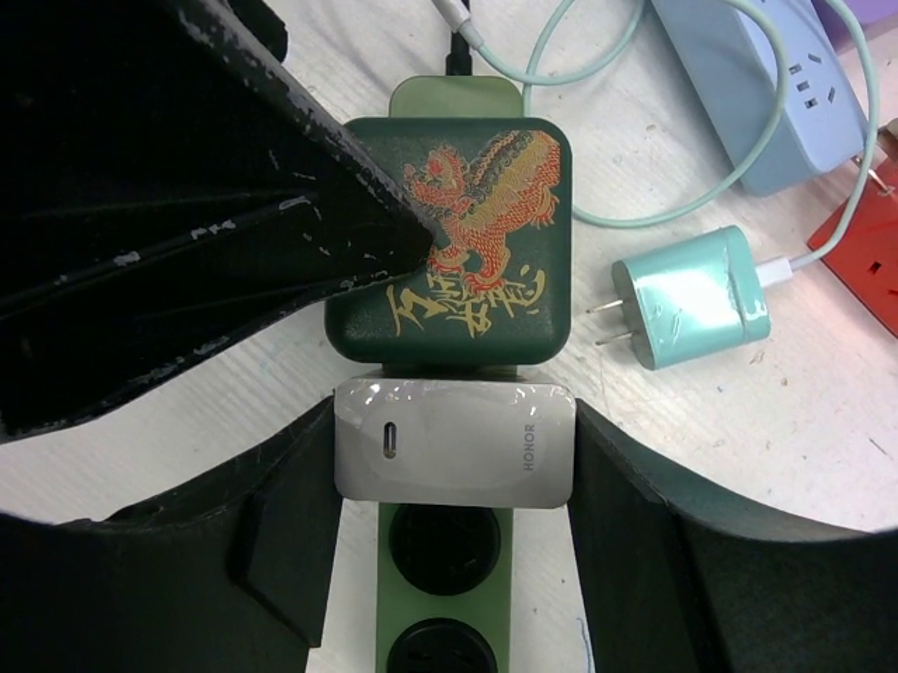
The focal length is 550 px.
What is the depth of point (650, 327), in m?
0.19
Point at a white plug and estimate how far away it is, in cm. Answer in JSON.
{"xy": [418, 440], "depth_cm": 12.5}
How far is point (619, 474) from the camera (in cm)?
9.5
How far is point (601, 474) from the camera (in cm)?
10.9
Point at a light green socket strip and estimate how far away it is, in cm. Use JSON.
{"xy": [423, 97], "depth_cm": 17.8}
